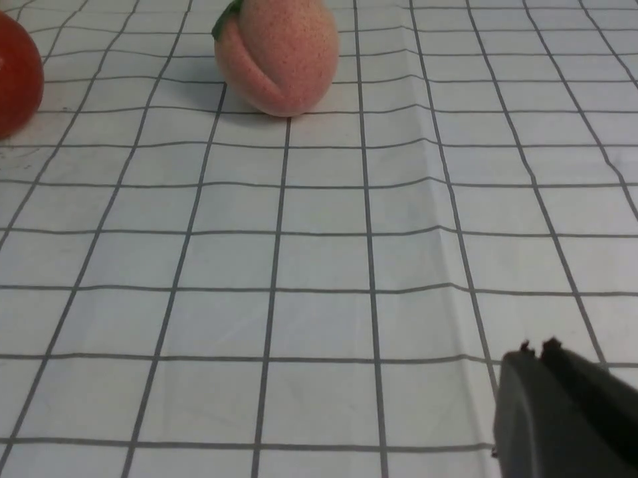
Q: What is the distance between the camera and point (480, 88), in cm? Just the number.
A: 42.6
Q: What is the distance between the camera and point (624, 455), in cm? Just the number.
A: 8.2
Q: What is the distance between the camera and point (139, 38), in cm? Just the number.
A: 48.9
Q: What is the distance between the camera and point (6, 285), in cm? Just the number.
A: 29.4
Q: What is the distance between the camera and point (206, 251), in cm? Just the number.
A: 31.0
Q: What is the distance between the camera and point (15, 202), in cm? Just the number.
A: 33.8
